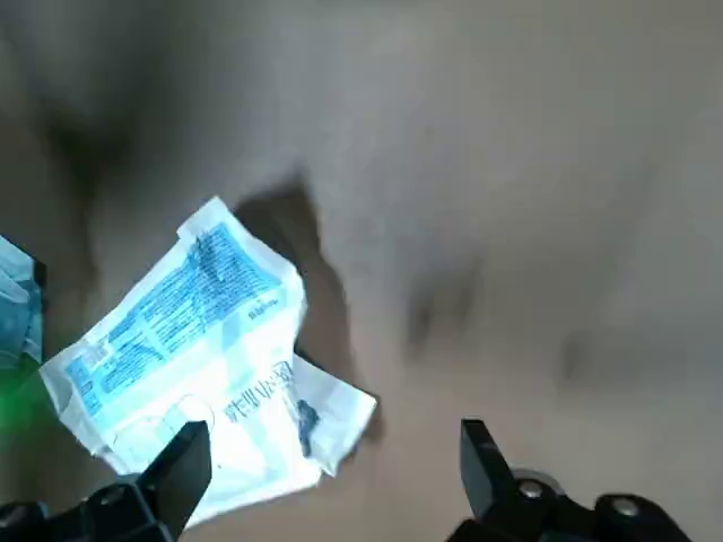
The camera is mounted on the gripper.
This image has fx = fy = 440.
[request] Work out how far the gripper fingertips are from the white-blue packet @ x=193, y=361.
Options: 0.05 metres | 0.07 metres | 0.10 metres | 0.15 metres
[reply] 0.10 metres
